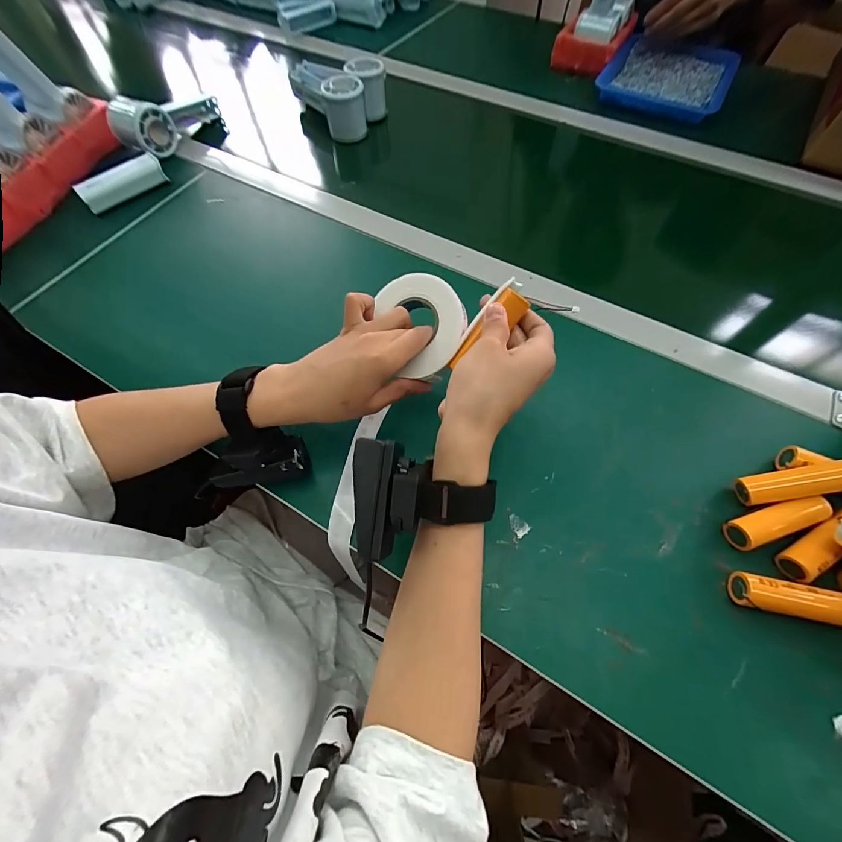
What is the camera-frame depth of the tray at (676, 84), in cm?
58.7
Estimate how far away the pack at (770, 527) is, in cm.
28.8
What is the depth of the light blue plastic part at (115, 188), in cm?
48.0
